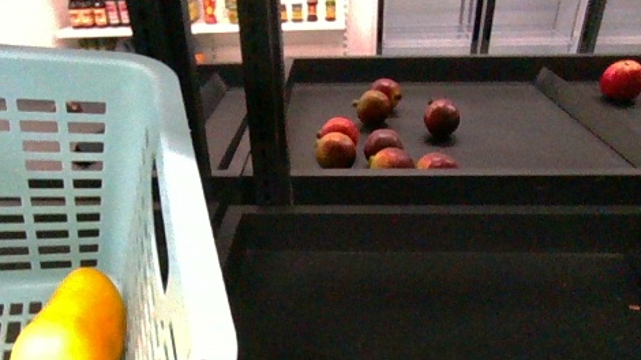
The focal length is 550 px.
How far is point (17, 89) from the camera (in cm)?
35.3
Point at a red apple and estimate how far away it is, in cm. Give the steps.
Position in the image: (622, 81)
Opposite edges: (623, 60), (623, 101)
Span in the image = 101 − 60 = 41 px
Actual span ≈ 9.3 cm
Distance from the camera = focal length × actual span ÷ span in the image = 550 × 9.3 ÷ 41 = 124.8 cm
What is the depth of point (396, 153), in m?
0.978
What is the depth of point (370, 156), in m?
1.049
